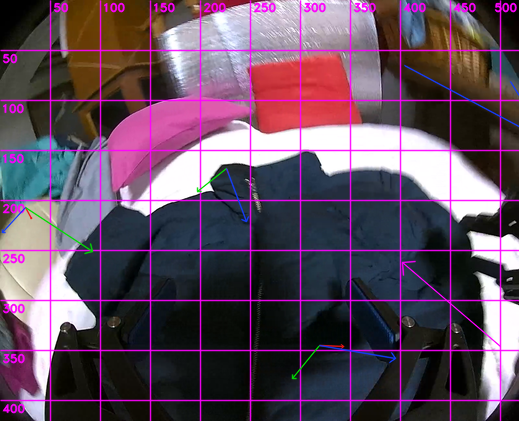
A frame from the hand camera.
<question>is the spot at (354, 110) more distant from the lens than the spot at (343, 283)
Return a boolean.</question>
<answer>True</answer>
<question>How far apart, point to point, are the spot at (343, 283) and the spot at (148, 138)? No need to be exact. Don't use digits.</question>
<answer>Forty-seven centimetres.</answer>
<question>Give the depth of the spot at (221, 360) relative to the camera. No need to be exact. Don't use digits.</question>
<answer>Fifteen centimetres.</answer>
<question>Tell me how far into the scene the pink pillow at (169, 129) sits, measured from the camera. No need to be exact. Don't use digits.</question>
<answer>Forty centimetres.</answer>
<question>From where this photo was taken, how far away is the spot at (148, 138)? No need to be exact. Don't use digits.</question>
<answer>Thirty-eight centimetres.</answer>
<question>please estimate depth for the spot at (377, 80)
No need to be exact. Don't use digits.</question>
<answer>Fifty-six centimetres.</answer>
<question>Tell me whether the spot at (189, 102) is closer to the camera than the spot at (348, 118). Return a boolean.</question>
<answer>True</answer>
